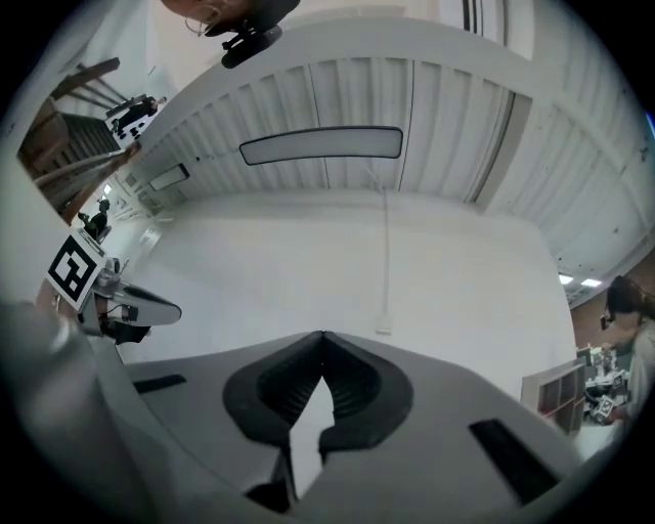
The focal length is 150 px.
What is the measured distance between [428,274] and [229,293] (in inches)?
54.61

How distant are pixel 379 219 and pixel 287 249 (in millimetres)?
785

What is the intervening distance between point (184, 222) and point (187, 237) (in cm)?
50.4

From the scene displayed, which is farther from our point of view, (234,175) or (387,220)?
(234,175)

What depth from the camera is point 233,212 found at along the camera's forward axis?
1599mm

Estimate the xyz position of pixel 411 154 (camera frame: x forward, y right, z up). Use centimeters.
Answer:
(108.4, 72.8, 89.1)

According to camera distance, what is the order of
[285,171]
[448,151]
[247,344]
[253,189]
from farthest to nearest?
[253,189] > [285,171] > [448,151] > [247,344]

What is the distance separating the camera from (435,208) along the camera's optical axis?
1229mm

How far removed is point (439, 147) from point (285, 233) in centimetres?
151.7

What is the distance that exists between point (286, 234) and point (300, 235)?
0.433 ft

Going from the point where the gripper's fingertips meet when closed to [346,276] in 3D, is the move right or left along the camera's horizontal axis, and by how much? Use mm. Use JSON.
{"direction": "right", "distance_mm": 130}

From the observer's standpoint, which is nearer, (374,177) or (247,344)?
(247,344)

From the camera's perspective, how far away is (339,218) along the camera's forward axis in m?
1.289

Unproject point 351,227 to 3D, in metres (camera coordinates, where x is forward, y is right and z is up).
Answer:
(1.212, 0.195, 0.239)

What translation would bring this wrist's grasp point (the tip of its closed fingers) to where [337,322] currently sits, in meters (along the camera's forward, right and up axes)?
(0.719, 0.063, -0.314)

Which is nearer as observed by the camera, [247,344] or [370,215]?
[247,344]

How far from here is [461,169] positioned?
102.9 centimetres

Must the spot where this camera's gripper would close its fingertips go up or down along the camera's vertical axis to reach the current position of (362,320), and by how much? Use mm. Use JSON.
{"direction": "down", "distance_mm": 300}

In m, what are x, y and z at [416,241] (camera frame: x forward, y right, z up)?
(1.058, 0.663, 0.123)

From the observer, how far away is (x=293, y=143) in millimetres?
918

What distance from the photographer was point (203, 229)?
5.003 feet

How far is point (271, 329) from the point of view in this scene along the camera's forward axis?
847 mm

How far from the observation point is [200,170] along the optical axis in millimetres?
1605

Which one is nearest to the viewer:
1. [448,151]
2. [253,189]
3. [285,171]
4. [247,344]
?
[247,344]

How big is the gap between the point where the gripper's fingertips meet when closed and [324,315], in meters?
0.801

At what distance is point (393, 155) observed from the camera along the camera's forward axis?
845 mm

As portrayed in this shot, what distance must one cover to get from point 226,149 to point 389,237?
1.942 m
